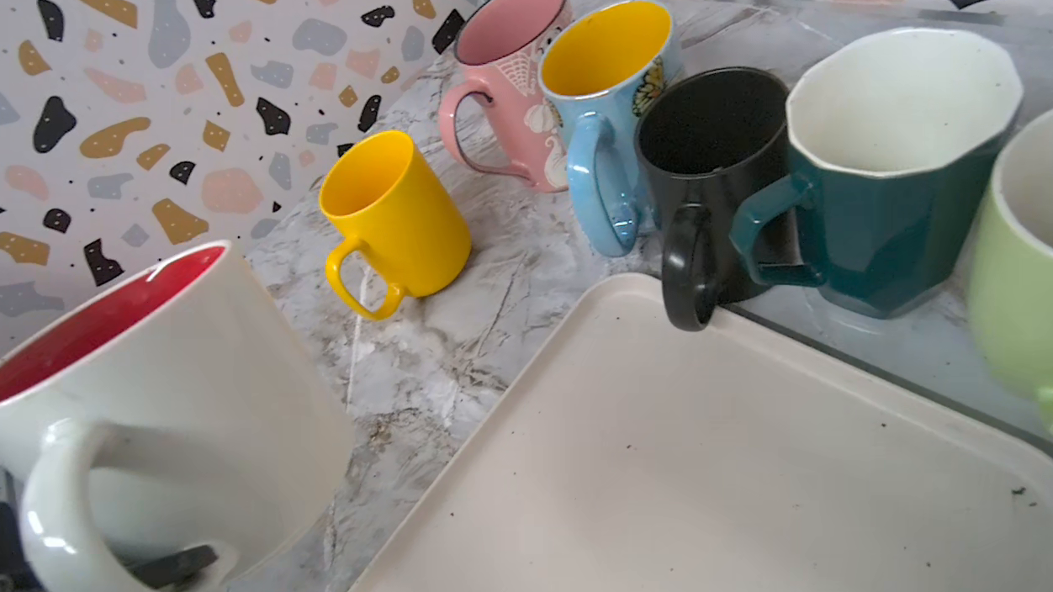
Operator: What's the yellow mug at (388, 203)'s width (inches)?
Robot: Approx. 3.8 inches
